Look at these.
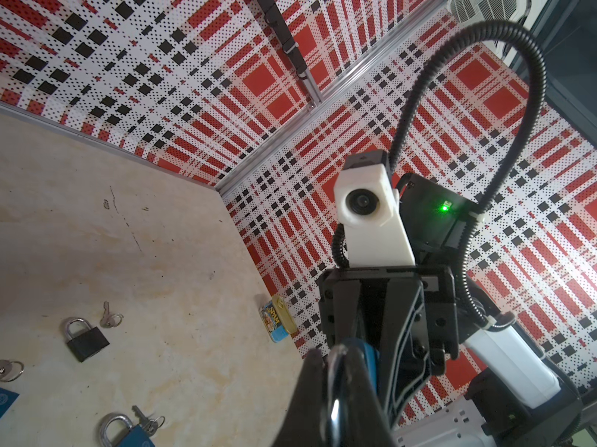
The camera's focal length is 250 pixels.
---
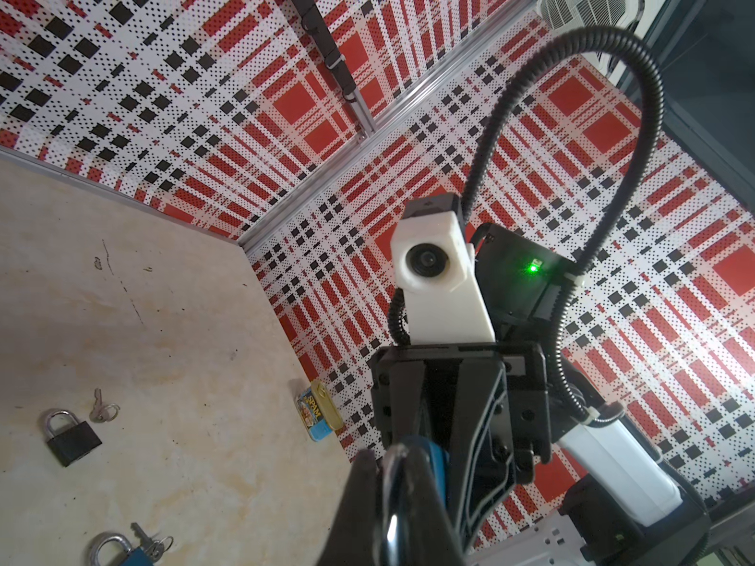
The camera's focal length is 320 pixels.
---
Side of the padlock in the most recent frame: left.
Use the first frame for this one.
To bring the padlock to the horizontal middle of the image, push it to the right.
